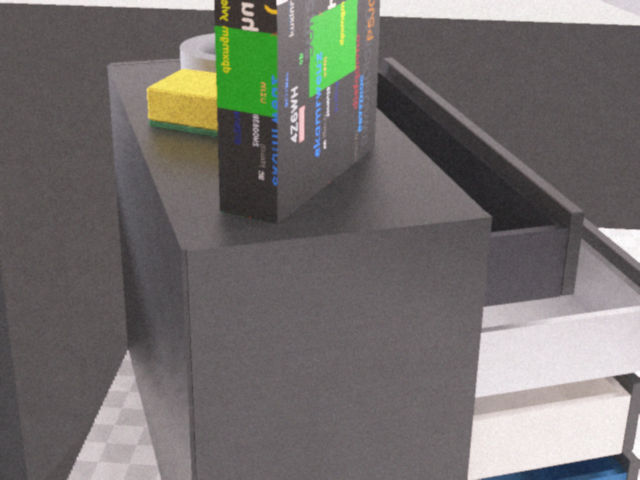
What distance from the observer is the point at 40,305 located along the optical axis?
2826 mm

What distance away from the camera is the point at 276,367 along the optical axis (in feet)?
2.822

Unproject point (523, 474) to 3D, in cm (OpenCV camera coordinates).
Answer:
(21.5, 24.8, 114.2)

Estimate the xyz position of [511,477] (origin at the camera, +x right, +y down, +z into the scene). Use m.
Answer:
(0.202, 0.250, 1.137)

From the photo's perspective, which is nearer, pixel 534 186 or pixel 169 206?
pixel 169 206

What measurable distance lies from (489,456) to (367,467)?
0.127 meters

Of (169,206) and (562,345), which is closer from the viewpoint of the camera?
(169,206)

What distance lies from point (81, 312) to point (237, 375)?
2022 mm

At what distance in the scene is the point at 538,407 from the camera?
0.985 m

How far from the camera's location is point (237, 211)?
2.794 ft

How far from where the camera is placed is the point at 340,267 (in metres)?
0.838

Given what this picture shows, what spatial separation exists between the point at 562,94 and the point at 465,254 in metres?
3.809

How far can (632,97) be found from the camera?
449.3cm

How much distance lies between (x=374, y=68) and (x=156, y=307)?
298 mm

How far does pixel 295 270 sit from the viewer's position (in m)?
0.827

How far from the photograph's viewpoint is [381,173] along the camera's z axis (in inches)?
36.95

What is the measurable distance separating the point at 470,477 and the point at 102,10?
16.682 ft

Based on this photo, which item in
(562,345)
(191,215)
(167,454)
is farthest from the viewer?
(167,454)

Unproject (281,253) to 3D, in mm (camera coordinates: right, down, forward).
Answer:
(-29, 10, 818)

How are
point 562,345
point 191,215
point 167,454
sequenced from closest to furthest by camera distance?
point 191,215 → point 562,345 → point 167,454

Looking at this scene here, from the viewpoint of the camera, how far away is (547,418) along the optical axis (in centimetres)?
98.7

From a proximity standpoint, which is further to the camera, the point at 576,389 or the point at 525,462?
the point at 576,389

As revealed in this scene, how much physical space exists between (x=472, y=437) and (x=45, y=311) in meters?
2.014
